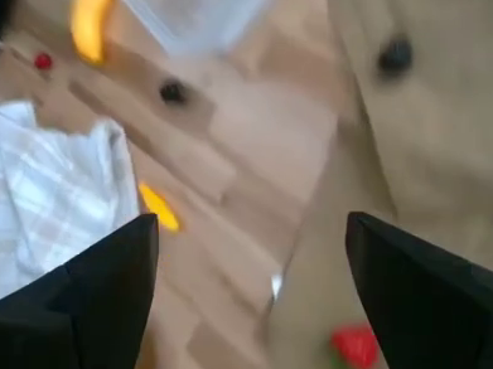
If the red strawberry at (354, 343) were slid sideways to the nearer side edge of the photo, which edge would it reach, left or right?
[1] right [2] left
[1]
Say someone nudges the tan cloth at (472, 158) straight toward the middle of the picture. Would it slide left or right?
[1] right [2] left
[2]
Viewing the camera frame through a mirror by mistake, on which side of the gripper would the red strawberry at (354, 343) seem to be, right or left?
[1] left [2] right
[1]
